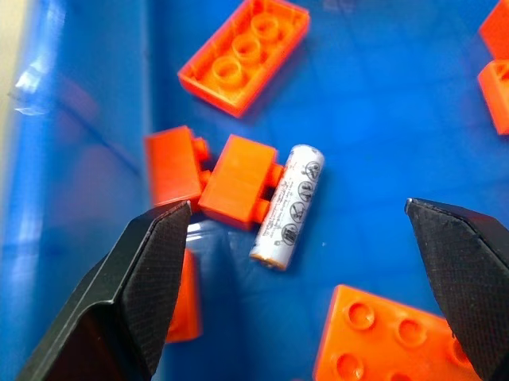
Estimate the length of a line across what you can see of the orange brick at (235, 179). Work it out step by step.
Actual span ≈ 2.0 cm
Edges: (213, 171), (263, 191)
Span in the image = √((263 − 213)² + (191 − 171)²) = 54 px
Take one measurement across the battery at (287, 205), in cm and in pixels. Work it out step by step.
Actual span ≈ 1.3 cm
Edges: (272, 199), (306, 213)
Span in the image = √((306 − 272)² + (213 − 199)²) = 37 px
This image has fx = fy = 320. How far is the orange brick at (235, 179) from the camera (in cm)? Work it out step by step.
Depth = focal length × actual span ÷ span in the image = 320 × 2.0 ÷ 54 = 11.9 cm
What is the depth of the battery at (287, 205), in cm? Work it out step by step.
Depth = focal length × actual span ÷ span in the image = 320 × 1.3 ÷ 37 = 11.2 cm
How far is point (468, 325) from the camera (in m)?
0.073
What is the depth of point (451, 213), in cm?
8.0
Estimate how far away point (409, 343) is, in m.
0.093
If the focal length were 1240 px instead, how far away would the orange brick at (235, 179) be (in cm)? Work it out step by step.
Depth = focal length × actual span ÷ span in the image = 1240 × 2.0 ÷ 54 = 45.9 cm
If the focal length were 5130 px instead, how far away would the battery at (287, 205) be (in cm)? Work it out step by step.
Depth = focal length × actual span ÷ span in the image = 5130 × 1.3 ÷ 37 = 180.2 cm
